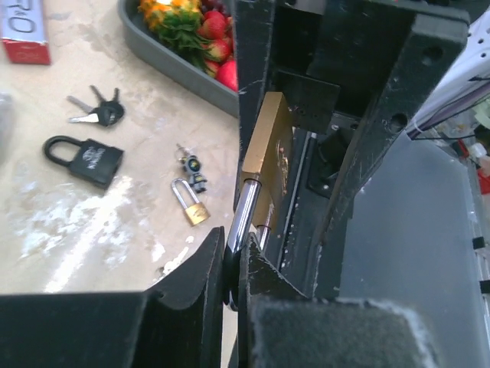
How long is the brass padlock at pixel <196, 212> please? Roughly is fine. Spell it out.
Answer:
Eight centimetres.
depth of the black padlock at pixel <96, 162>
Roughly is fine. Spell it out.
Answer:
Thirty-seven centimetres.
Tell me how wide the brass padlock at pixel <196, 212> is. Roughly is fine. Spell it out.
Answer:
Three centimetres.
How wide is the black padlock at pixel <96, 162>, for grasping purposes? Roughly is fine. Spell it out.
Answer:
Five centimetres.
